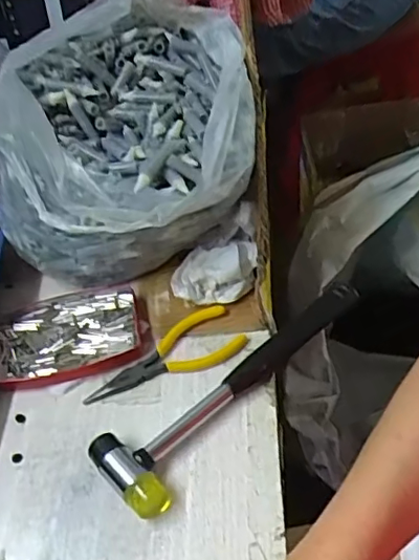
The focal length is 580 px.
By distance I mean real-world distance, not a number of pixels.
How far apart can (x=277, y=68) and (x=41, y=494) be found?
1025mm

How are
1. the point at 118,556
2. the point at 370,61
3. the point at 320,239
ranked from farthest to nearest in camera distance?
the point at 370,61 → the point at 320,239 → the point at 118,556

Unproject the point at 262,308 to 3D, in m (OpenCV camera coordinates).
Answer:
(0.042, 0.023, 0.467)

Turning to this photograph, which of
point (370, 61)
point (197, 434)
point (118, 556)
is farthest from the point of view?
point (370, 61)

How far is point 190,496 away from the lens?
0.369 metres

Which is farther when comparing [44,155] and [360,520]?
[44,155]

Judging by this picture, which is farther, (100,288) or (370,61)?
(370,61)

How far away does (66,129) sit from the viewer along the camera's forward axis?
18.86 inches

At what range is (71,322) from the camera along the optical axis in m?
0.489

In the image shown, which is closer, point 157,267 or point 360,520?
point 360,520

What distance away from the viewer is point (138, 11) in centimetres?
52.3

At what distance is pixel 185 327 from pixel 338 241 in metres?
0.254

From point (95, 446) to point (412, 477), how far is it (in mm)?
199

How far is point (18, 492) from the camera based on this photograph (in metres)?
0.389

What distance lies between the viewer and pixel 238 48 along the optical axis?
47.1 centimetres

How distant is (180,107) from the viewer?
19.05 inches

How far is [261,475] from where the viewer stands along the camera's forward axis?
374 millimetres

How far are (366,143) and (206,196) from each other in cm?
85.8

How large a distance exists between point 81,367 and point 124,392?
4.3cm

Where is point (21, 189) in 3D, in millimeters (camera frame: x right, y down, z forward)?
(-148, -71, 463)

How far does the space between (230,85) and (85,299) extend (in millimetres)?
209

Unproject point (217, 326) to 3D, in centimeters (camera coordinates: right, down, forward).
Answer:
(0.6, 3.8, 47.0)

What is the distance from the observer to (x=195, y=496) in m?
0.369
